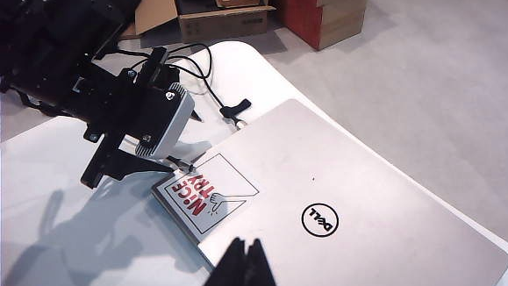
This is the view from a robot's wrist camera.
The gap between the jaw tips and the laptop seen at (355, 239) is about 34.7 cm.
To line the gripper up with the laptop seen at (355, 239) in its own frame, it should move 7.7 cm right and 25.9 cm down.
